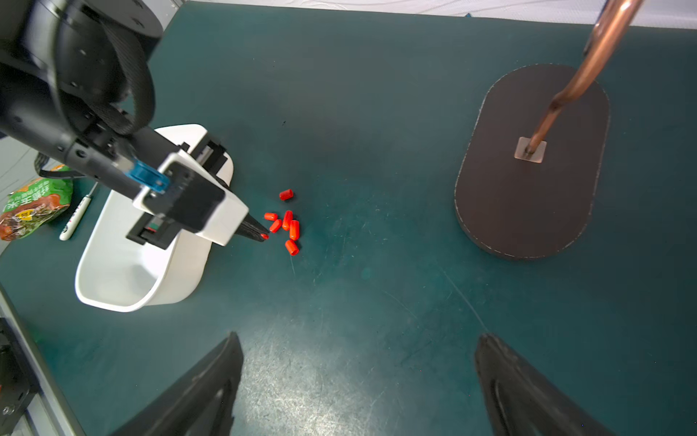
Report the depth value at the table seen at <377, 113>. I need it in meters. 0.370
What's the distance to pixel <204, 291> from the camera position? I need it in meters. 0.349
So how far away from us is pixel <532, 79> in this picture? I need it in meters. 0.293
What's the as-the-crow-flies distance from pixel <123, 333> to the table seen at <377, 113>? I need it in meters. 0.487
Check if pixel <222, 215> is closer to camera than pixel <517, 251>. yes
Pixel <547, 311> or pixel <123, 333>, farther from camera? pixel <123, 333>
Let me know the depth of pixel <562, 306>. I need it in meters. 0.230
